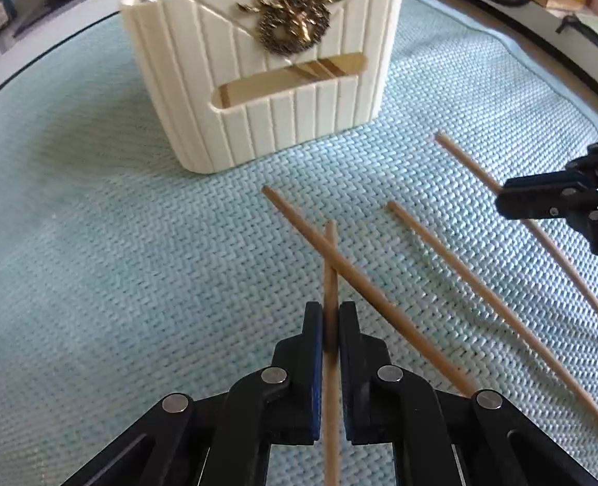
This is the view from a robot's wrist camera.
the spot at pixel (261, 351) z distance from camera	15.8 centimeters
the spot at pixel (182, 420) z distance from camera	6.5 centimeters
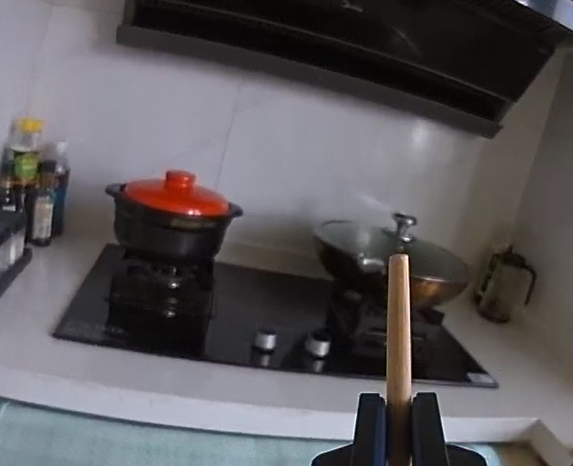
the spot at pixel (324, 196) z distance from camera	119.5 centimeters
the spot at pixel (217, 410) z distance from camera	63.5 centimeters
